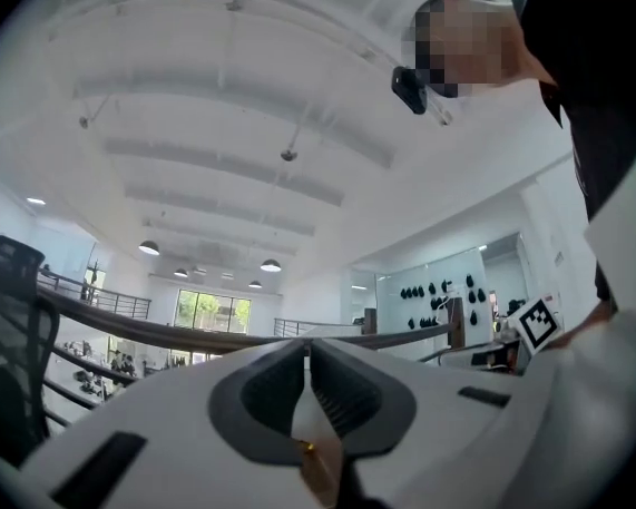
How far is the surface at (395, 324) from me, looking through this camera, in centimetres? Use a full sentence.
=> The depth of the surface at (395, 324) is 403.1 cm.
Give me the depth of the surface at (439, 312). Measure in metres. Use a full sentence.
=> The distance from the camera to the surface at (439, 312) is 3.135 m.
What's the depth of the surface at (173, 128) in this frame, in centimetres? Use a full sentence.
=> The surface at (173, 128) is at a depth of 179.9 cm.
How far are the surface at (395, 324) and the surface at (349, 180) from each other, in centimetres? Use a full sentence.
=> The distance separating the surface at (395, 324) and the surface at (349, 180) is roughly 370.6 cm.
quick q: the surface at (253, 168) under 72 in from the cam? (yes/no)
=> no
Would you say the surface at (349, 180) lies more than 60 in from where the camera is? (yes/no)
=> yes
